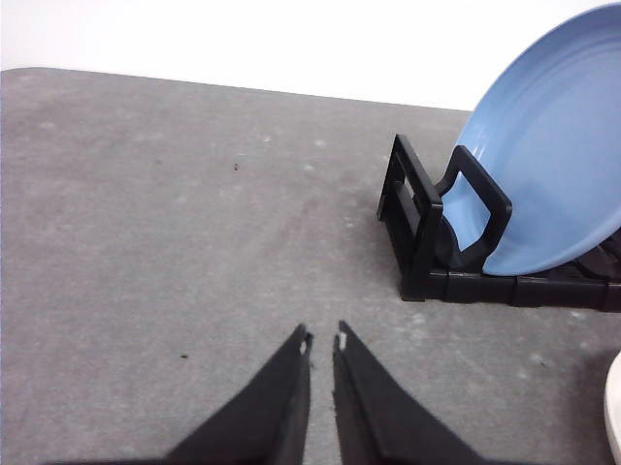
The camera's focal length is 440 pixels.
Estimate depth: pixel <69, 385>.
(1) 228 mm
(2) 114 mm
1

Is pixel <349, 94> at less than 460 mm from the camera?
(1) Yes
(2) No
2

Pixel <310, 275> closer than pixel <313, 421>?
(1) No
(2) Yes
1

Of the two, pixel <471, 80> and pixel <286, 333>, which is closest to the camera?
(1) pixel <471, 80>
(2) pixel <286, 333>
2

